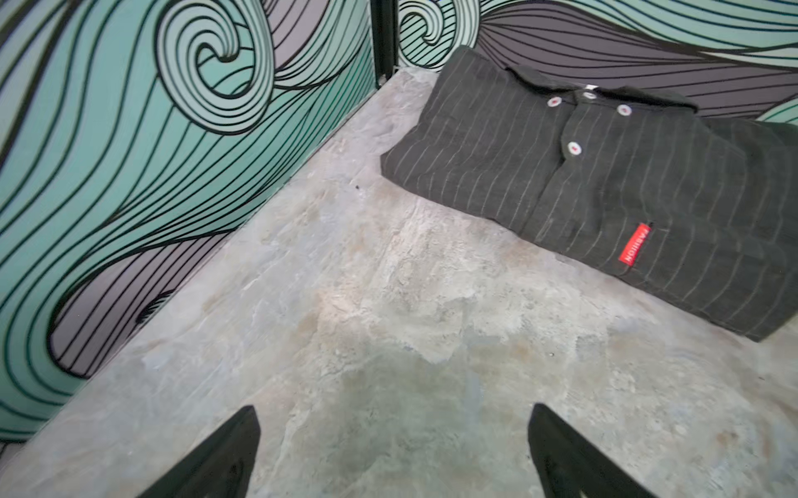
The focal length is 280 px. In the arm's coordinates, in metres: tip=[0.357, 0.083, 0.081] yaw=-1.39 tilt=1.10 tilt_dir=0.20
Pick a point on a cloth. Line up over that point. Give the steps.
Cloth: pixel (552, 158)
Where the gripper would land: (396, 437)
Error right in the picture ≈ 0.138 m
Error up in the picture ≈ 0.188 m
Picture right, in the arm's axes = (cos(yaw), sin(yaw)) = (cos(-1.39), sin(-1.39)) = (0.180, -0.984)
Picture up, in the arm's axes = (-sin(yaw), cos(yaw)) = (0.984, 0.180)
Move = error right × picture right + error up × picture up = 0.138 × (0.180, -0.984) + 0.188 × (0.984, 0.180) = (0.210, -0.102) m
Goal = tip + move = (0.357, 0.083) + (0.210, -0.102) = (0.567, -0.019) m
Length of the move = √(0.210² + (-0.102)²) = 0.233 m
Lined up before the move (within 0.02 m)? 0.233 ≥ 0.02, so no
